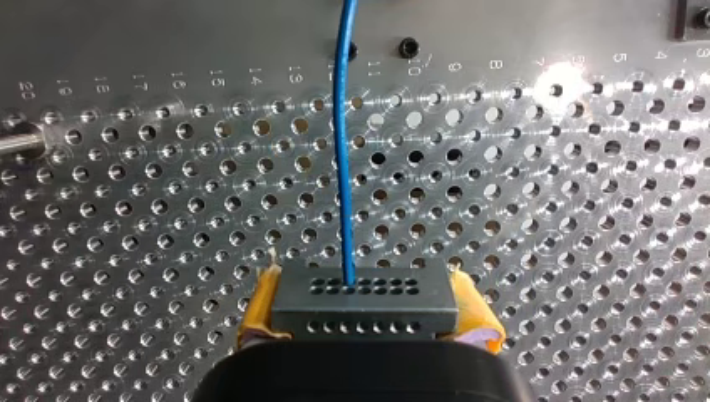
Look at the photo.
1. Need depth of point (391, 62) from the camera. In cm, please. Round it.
Somewhere near 25 centimetres.
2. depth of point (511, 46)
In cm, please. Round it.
25 centimetres, roughly.
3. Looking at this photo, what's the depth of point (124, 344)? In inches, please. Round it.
Point (124, 344) sits about 12 inches away.
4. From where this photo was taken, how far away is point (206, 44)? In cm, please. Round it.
About 25 centimetres.
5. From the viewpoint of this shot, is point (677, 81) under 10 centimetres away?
no
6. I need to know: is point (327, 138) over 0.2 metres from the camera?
yes
